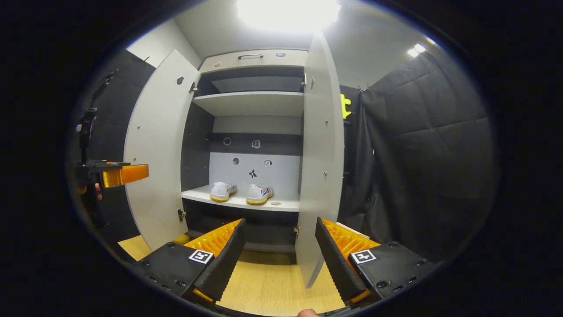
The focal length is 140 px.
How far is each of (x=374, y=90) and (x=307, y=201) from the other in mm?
1164

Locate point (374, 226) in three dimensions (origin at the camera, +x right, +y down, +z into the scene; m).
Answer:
(0.710, 0.565, 0.802)

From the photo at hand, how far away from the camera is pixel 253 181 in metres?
0.708

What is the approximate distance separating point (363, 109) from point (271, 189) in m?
1.116

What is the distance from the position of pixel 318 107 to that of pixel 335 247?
271mm

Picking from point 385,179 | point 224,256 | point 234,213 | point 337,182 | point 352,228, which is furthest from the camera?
point 352,228

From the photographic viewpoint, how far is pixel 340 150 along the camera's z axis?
0.175 metres

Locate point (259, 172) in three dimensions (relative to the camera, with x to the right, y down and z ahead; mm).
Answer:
(-118, 60, 709)

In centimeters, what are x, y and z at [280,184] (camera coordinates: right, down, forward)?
(-1.1, 13.0, 71.4)

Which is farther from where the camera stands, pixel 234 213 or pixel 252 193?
pixel 234 213

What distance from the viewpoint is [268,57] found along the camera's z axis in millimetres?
458

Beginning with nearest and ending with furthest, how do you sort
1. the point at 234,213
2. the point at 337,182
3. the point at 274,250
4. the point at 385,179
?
the point at 337,182 < the point at 274,250 < the point at 234,213 < the point at 385,179

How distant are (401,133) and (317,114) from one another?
2.464 feet

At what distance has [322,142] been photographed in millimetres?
234

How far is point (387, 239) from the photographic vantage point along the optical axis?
0.643 meters

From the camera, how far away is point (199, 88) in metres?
0.467

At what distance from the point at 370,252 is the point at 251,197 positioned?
0.416 m

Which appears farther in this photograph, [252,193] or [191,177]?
[191,177]

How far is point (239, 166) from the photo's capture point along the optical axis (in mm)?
705

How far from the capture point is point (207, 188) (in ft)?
1.941

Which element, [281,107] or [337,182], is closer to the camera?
[337,182]

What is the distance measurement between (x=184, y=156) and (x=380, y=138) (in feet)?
3.915

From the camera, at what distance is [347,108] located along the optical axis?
1.043 m
